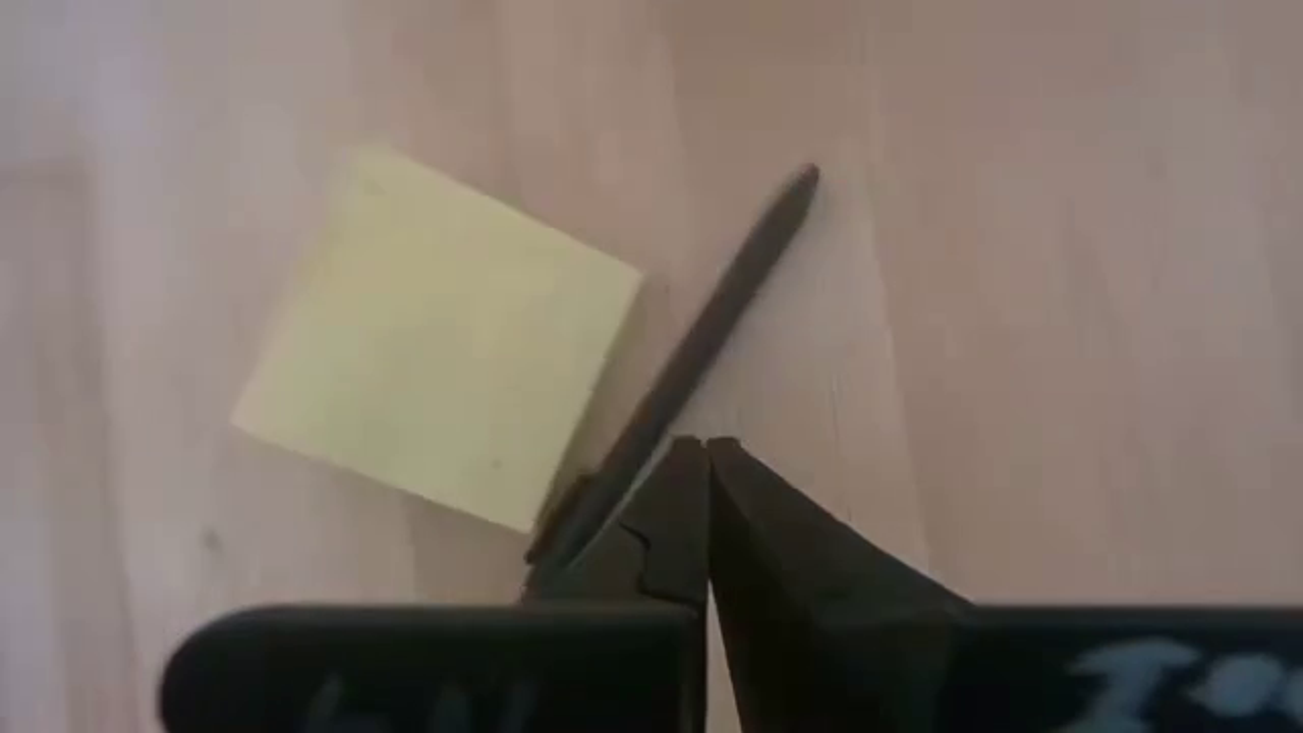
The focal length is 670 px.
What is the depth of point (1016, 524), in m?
0.17
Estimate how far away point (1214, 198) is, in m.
0.16
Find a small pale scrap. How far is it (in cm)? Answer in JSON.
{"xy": [455, 312], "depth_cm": 16.4}
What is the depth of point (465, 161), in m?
0.19
